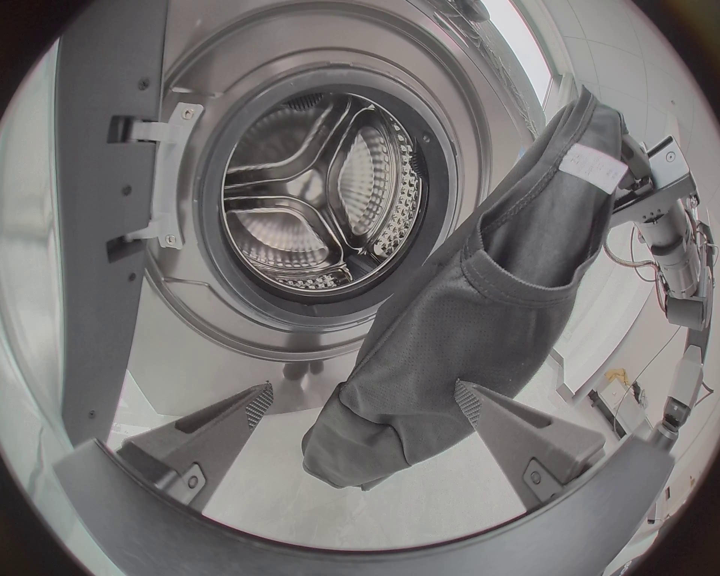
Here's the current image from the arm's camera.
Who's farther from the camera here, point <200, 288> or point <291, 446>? I think point <291, 446>.
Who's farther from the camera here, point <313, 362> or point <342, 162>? I think point <342, 162>.
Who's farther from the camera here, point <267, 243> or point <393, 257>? I think point <267, 243>.
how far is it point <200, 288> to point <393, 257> Best guess: 305 millimeters.
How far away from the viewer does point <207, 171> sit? Somewhere near 122 millimeters.
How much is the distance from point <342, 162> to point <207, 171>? Around 362 millimeters.
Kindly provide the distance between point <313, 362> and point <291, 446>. About 243 millimeters apart.
